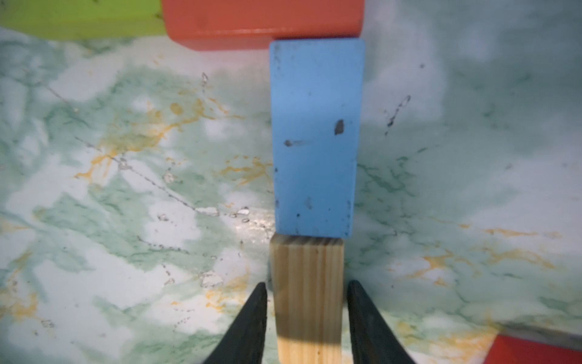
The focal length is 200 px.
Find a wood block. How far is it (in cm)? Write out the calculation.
Position in the image: (306, 259)
Edge pixels: (274, 298), (342, 299)
Size in pixels = √((342 - 274)² + (299 - 298)²) = 68 px
Physical size ≈ 2.8 cm
Depth = focal length × physical size / size in pixels = 200 × 2.8 / 68 = 8.2 cm
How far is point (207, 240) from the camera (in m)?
0.099
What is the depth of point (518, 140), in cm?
7.4
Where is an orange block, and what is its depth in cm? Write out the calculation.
Position in the image: (205, 24)
Edge pixels: (165, 25), (362, 25)
Size in pixels = 362 - 165 = 197 px
Physical size ≈ 5.9 cm
Depth = focal length × physical size / size in pixels = 200 × 5.9 / 197 = 6.0 cm
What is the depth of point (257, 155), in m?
0.086
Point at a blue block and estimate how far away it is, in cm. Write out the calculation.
Position in the image: (316, 67)
Edge pixels: (272, 138), (358, 138)
Size in pixels = 358 - 272 = 86 px
Physical size ≈ 2.8 cm
Depth = focal length × physical size / size in pixels = 200 × 2.8 / 86 = 6.5 cm
